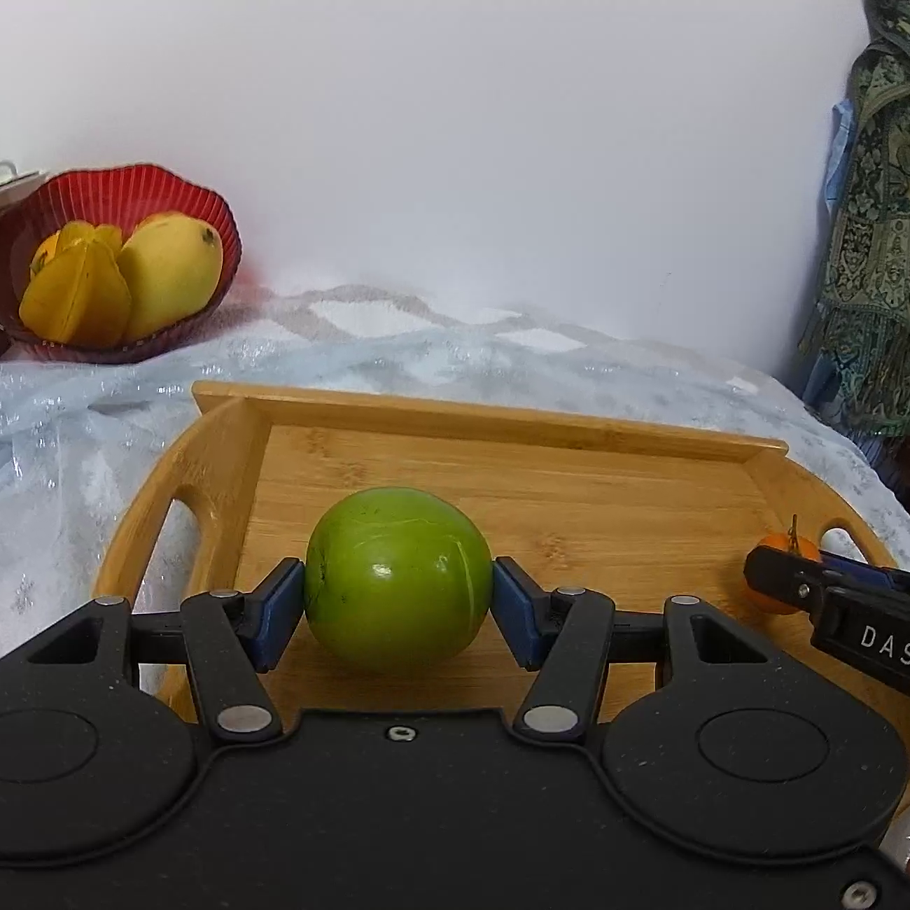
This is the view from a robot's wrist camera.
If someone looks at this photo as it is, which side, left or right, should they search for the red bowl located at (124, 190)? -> Left
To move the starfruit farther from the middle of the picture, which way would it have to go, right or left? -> Left
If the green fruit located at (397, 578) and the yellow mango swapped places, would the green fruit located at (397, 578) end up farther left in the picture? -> Yes
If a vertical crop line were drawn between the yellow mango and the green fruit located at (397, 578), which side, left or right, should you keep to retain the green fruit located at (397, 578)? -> Right
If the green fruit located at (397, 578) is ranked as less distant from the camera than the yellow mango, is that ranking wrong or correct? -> Correct
